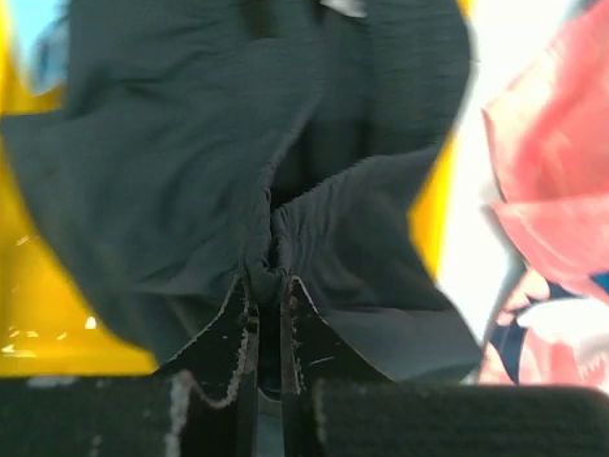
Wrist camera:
1. From where the camera is, is the point at (515, 99) the more distant one compared to the shorts seen at (205, 133)? Yes or no?
yes
2. 30 cm — is the point at (4, 116) closer than that to the camera? Yes or no?
yes
3. hey which is further back, the point at (359, 242) or the point at (78, 364)
the point at (78, 364)
4. depth of the point at (146, 15)
I need it in centimeters.
19.4 cm
5. what depth is the point at (583, 263) at
I need it in centimeters.
32.6 cm
6. Checking: how far is the point at (583, 263) from the point at (103, 101)? I need it in centimeters.
29.4 cm
7. From the viewpoint of this shot, is the point at (103, 101) under 30 cm away? Yes or no?
yes
